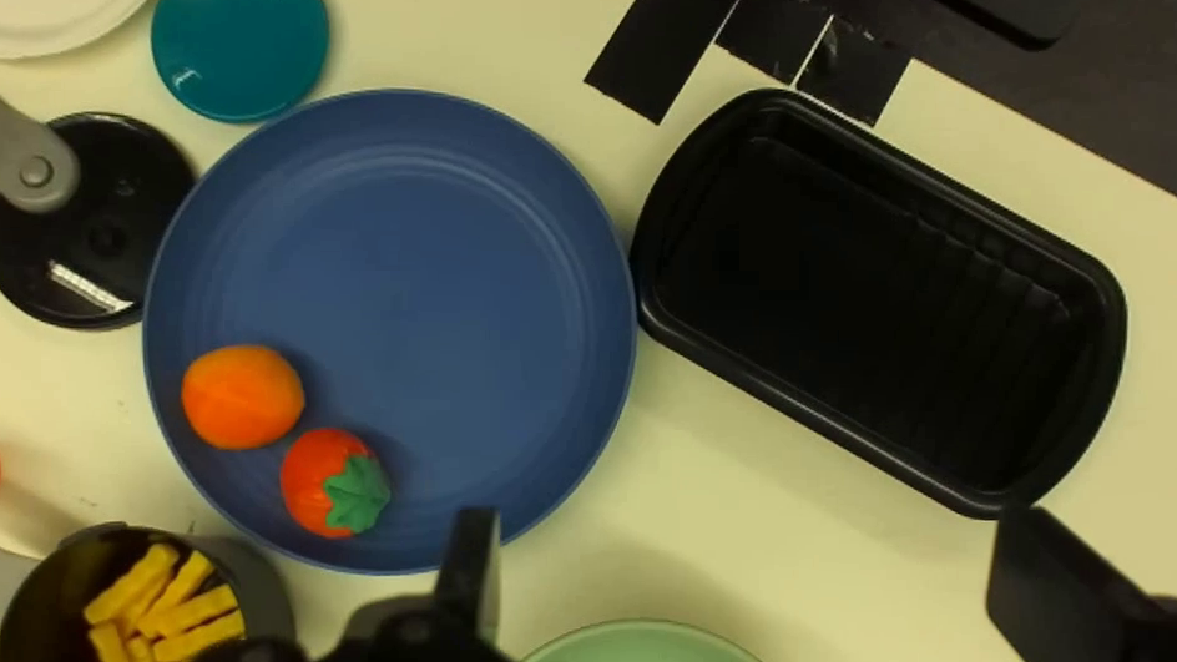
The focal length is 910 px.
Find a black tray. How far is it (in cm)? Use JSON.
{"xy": [879, 302], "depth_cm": 49.9}
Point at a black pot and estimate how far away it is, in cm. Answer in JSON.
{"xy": [267, 594], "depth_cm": 46.1}
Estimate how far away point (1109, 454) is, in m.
0.498
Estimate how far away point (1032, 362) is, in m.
0.494
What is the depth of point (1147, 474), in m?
0.497
